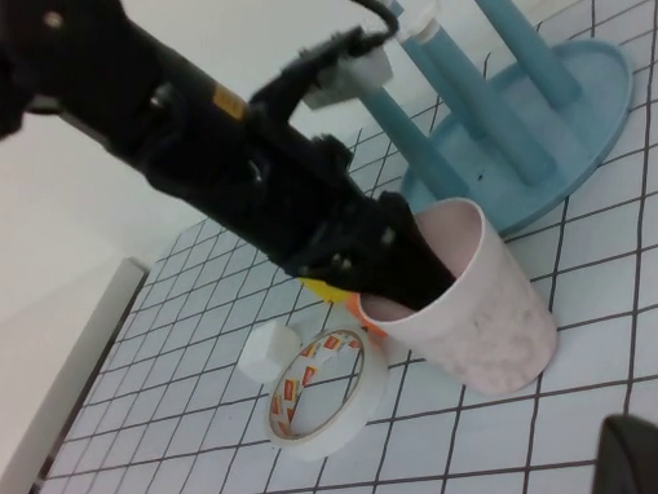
### In this photo, does the point at 150,151 lie less than 0.1 m from the point the shot was taken from? Answer yes or no.
no

### Range to the point at 111,3? I need it in m. Just the number.
0.283

### The point at 248,25 is how far from the camera? I need it in m. Just the number.
0.597

### Identify the one closer to the camera: the point at 110,159 or the point at 327,274.
point at 327,274

### What's the depth to the point at 456,27? I need it in m. Just the number.
0.568

